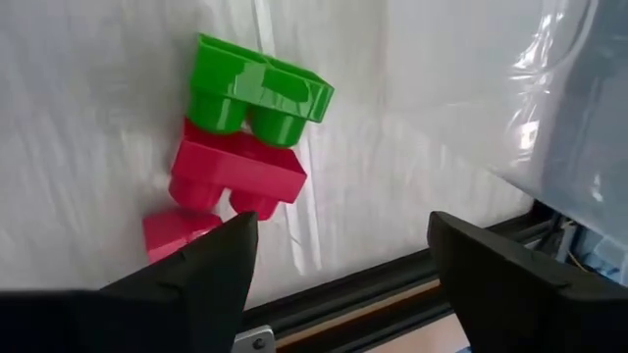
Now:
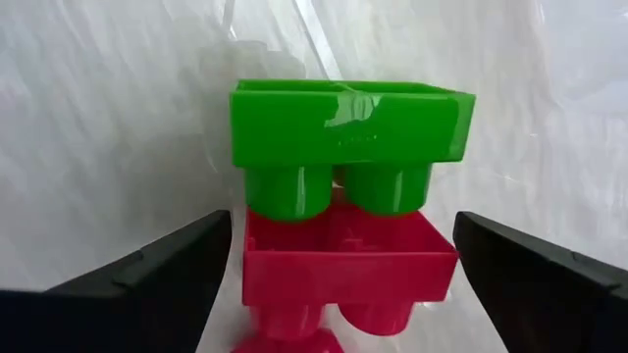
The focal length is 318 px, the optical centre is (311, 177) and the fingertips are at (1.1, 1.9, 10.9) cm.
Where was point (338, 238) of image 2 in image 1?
[240, 150]
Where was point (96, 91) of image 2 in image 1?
[94, 6]
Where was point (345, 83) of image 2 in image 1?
[268, 58]
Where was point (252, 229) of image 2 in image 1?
[186, 131]
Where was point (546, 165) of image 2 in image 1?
[377, 146]
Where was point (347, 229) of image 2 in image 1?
[247, 147]
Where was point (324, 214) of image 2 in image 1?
[233, 135]
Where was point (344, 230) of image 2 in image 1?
[245, 147]
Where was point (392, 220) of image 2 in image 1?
[274, 149]
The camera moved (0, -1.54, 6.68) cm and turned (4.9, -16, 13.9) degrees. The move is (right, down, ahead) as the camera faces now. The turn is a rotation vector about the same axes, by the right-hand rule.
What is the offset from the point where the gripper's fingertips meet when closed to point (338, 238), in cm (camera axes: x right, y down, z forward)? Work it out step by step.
In image 1: (240, 150)
Lens distortion: small
Corrected for the turn = (240, 150) rotated by (-4.9, 16, -13.9) degrees = (328, 184)
Shift in y = 184 - 238 = -54 px
Pixels from centre = 184 - 177 = 7 px
Depth = (focal length × move down - pixels from centre × move ahead) / shift = (318 × (-1.54) - 7 × 6.68) / (-54) = (-489.72 - 46.76) / (-54) = -536.48 / (-54) = 9.9 cm
Right of the camera = (x - centre x) × depth / focal length = (338 - 311) × 9.9 / 318 = 0.8 cm
Down from the camera = (y - centre y) × depth / focal length = (238 - 177) × 9.9 / 318 = 1.9 cm
Offset = (right, down, depth) - fingertips = (0.8, 1.9, 9.9) - (1.1, 1.9, 10.9) = (-0.3, 0.0, -1.0) cm
Would closing now pinch that exact spot? yes
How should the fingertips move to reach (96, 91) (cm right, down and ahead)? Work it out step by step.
In image 1: (94, 6)
Lens distortion: small
Corrected for the turn = (94, 6) rotated by (-4.9, 16, -13.9) degrees = (185, 97)
Shift in x = 185 - 96 = 89 px
Pixels from centre = 185 - 311 = -126 px
Depth = (focal length × move right - pixels from centre × move ahead) / shift = (318 × 0 - (-126) × 6.68) / 89 = (0 - (-841.68)) / 89 = 841.68 / 89 = 9.5 cm
Right of the camera = (x - centre x) × depth / focal length = (96 - 311) × 9.5 / 318 = -6.4 cm
Down from the camera = (y - centre y) × depth / focal length = (91 - 177) × 9.5 / 318 = -2.6 cm
Offset = (right, down, depth) - fingertips = (-6.4, -2.6, 9.5) - (1.1, 1.9, 10.9) = (-7.5, -4.5, -1.4) cm
Would closing now pinch that exact spot? no
